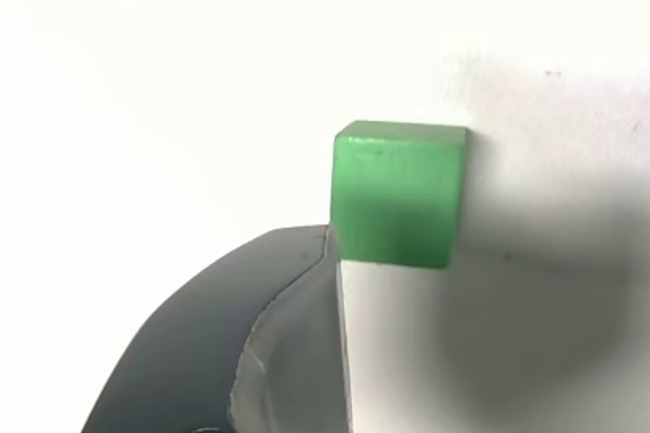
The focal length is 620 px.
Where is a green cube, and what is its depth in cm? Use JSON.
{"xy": [397, 172], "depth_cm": 18.9}
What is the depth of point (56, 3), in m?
0.229
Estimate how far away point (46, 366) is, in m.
0.296
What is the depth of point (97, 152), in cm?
24.9
